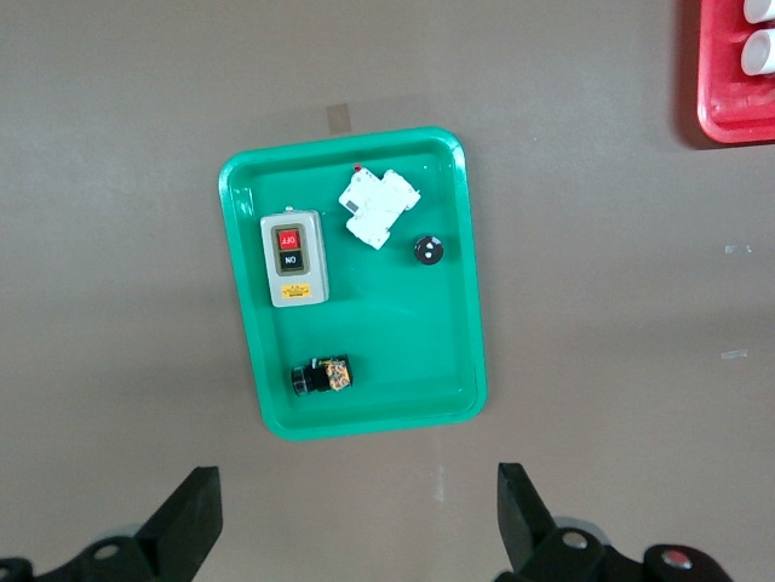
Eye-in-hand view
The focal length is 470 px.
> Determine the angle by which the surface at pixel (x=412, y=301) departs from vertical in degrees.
~89 degrees
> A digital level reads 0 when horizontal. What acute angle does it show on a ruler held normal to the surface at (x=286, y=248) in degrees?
~85 degrees
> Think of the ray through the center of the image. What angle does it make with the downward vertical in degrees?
~11 degrees
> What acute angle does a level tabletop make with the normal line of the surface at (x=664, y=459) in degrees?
~90 degrees
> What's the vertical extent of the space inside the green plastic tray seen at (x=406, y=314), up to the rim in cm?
~3.1cm
